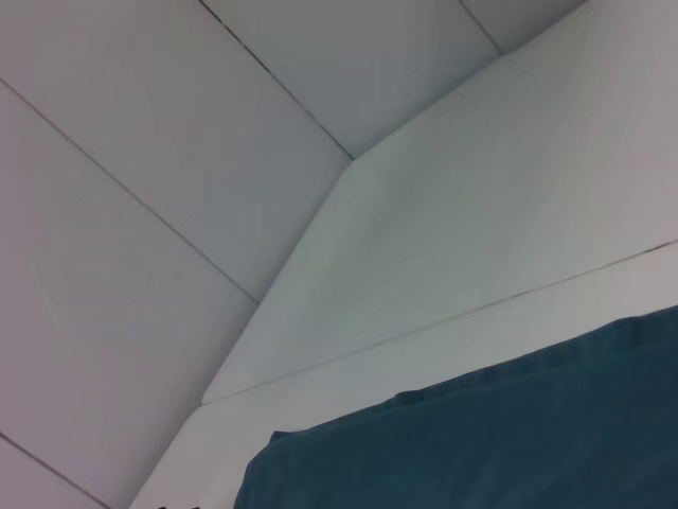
**Question:** Need depth of the point at column 36, row 365 from the camera.
(a) 85.8 cm
(b) 125.1 cm
**Answer:** (a) 85.8 cm

**Question:** What is the direct line distance between the point at column 407, row 474 and the point at column 232, row 211?
(a) 41.7 cm
(b) 216.6 cm
(c) 72.3 cm
(d) 125.1 cm
**Answer:** (c) 72.3 cm

**Question:** Compute the depth of the point at column 407, row 474 in camera coordinates.
(a) 45.0 cm
(b) 97.8 cm
(c) 212.4 cm
**Answer:** (a) 45.0 cm

**Question:** Compared with the point at column 589, row 256, is the point at column 336, row 172 farther from the camera?
(a) Yes
(b) No
**Answer:** (a) Yes

